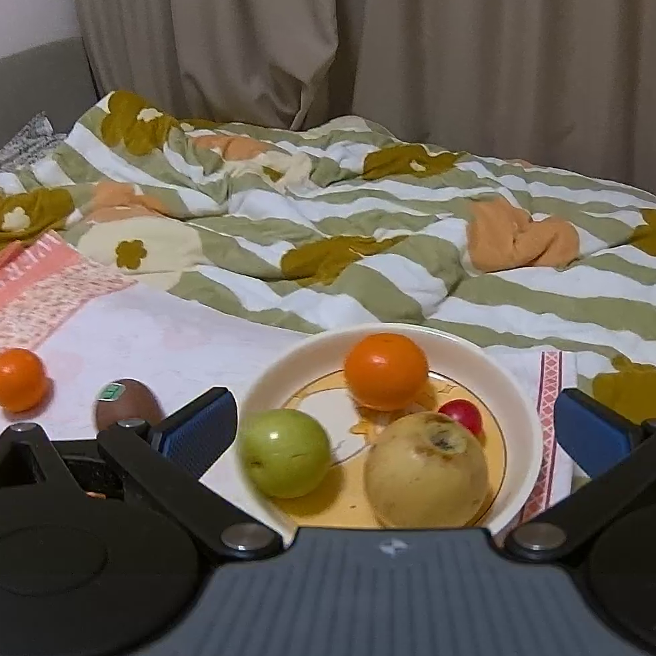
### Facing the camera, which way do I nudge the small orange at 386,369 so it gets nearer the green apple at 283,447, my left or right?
right

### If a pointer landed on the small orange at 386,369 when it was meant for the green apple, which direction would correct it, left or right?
left

